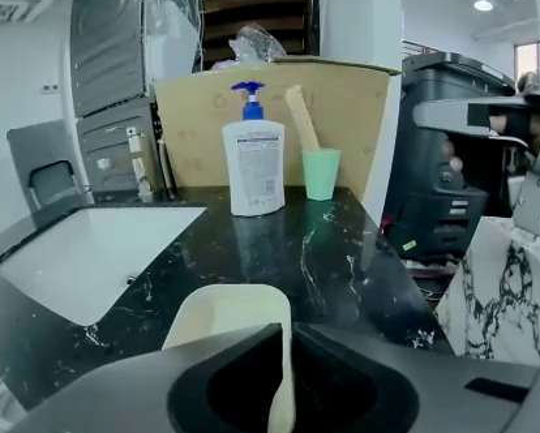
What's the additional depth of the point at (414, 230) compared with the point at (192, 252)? 516 millimeters
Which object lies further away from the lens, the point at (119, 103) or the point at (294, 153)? the point at (119, 103)
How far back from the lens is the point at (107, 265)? 456 millimeters
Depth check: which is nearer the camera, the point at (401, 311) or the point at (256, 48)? the point at (401, 311)
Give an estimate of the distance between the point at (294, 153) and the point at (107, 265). 572 millimeters
